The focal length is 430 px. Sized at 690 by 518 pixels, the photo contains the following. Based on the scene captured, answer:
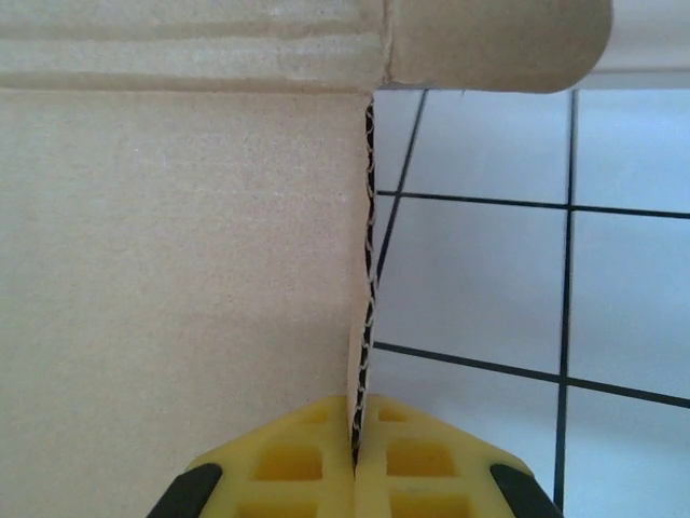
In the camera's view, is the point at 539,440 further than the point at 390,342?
No

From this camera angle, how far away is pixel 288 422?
78 millimetres

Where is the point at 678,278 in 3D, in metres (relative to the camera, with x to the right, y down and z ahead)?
(0.164, 0.008, 0.207)

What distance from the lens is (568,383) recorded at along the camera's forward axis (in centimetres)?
19.6

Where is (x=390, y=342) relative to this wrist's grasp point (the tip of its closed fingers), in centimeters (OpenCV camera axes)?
(2.2, 0.7, 13.2)

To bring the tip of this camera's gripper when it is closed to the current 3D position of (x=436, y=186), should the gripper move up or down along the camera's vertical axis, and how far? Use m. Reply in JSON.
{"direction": "up", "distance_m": 0.083}

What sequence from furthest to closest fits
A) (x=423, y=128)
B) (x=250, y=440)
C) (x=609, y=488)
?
1. (x=423, y=128)
2. (x=609, y=488)
3. (x=250, y=440)

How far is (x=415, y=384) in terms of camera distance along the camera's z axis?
0.212 meters

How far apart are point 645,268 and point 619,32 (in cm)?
16.9

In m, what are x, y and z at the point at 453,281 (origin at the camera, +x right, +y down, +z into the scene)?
(0.060, 0.010, 0.234)

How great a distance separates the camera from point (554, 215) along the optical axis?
240 millimetres

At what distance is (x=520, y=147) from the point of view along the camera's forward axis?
26.9 centimetres

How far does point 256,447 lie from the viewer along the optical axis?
0.069 metres

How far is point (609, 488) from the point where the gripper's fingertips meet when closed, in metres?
0.146

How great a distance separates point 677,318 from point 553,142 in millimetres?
124

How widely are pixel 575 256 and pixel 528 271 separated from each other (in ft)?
0.083

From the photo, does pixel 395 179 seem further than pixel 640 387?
Yes

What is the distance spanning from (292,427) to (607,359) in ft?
0.591

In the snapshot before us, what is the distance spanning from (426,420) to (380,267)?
0.175 m

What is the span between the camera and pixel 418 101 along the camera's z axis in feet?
1.019

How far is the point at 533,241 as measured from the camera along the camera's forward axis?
0.773ft

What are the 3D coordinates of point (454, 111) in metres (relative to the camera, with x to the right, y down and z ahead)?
(0.077, -0.106, 0.297)

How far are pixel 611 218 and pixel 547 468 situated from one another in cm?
13.7

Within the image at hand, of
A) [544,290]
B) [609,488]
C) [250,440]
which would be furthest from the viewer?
[544,290]

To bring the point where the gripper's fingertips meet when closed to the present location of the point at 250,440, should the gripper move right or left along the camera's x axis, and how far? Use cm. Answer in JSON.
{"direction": "left", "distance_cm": 1.8}

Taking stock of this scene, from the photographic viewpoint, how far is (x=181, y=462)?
0.160 meters

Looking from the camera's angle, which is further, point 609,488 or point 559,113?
point 559,113
